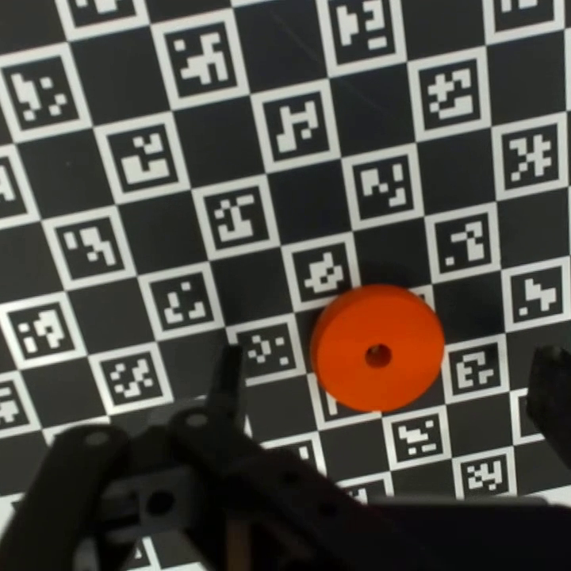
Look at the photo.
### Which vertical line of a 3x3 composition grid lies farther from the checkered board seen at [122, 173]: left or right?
Right.

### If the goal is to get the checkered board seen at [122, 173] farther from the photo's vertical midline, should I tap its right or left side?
Right.

